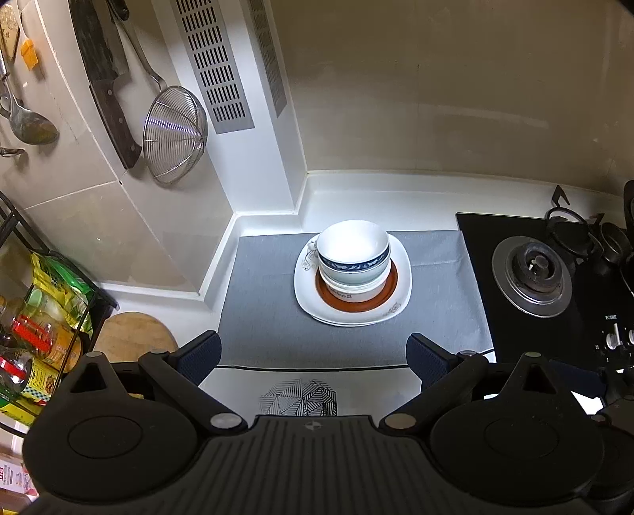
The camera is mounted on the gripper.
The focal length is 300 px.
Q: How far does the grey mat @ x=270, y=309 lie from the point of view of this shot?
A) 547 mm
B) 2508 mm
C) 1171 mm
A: A
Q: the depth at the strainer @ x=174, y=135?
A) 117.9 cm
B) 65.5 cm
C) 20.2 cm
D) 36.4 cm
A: D
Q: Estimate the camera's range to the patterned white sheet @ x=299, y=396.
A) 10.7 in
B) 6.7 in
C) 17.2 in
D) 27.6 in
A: C
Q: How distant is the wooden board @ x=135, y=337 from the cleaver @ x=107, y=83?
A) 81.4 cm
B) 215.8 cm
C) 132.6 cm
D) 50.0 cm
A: D
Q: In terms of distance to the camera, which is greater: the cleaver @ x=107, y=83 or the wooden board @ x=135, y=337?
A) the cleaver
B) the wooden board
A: B
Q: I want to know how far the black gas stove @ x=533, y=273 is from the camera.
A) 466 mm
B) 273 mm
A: A
